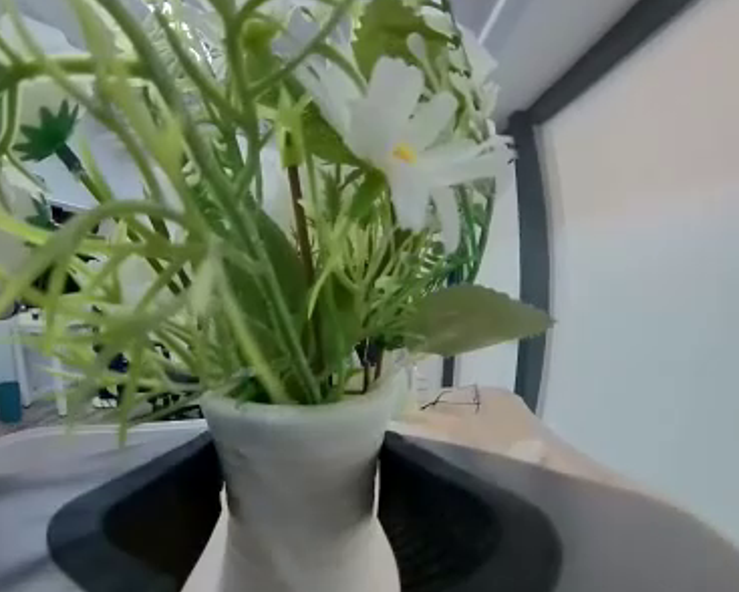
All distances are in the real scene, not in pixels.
The vector from the spot at pixel (466, 423) to the spot at pixel (472, 369) has a length of 121 centimetres.
The vector from the spot at pixel (544, 172) to the spot at pixel (496, 252) has a length of 51 centimetres.
The vector from the spot at pixel (550, 77) to the spot at pixel (433, 399) has a length of 112 centimetres.
As for the spot at pixel (472, 369) and the spot at pixel (580, 327), the farther away is the spot at pixel (472, 369).
The camera's distance to the spot at pixel (496, 252) is greater than its distance to the spot at pixel (550, 77) by 69 centimetres.
